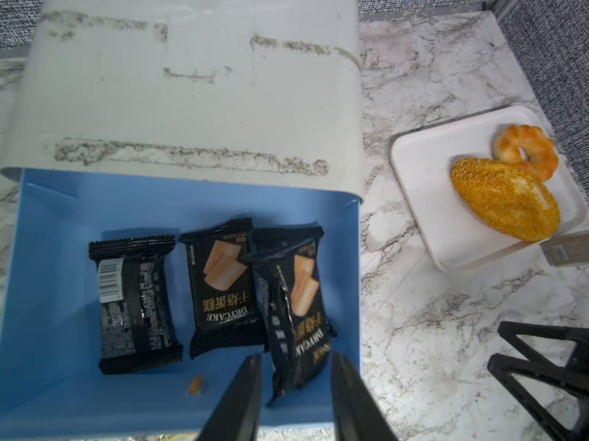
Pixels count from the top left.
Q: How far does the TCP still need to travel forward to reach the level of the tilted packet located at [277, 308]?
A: 0.048m
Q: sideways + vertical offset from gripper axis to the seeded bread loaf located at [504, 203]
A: right by 0.298m; down by 0.043m
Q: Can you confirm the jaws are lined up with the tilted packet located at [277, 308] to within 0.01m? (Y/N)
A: N
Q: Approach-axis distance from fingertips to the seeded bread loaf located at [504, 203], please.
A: 0.265m
